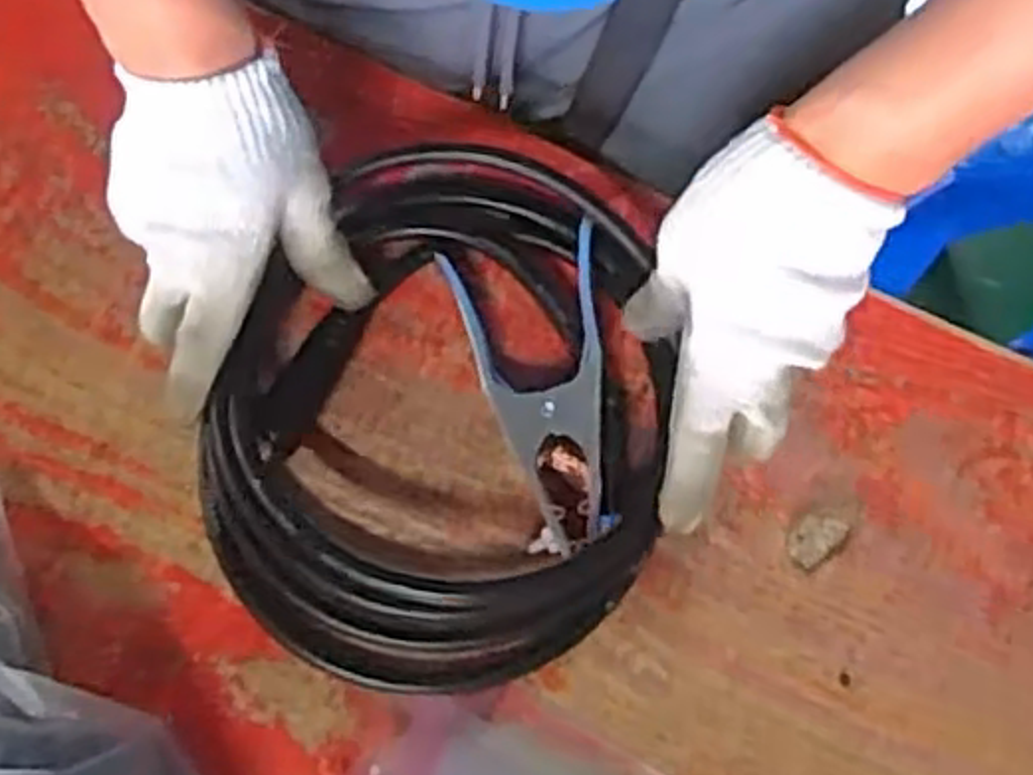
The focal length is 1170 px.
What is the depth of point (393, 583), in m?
0.53
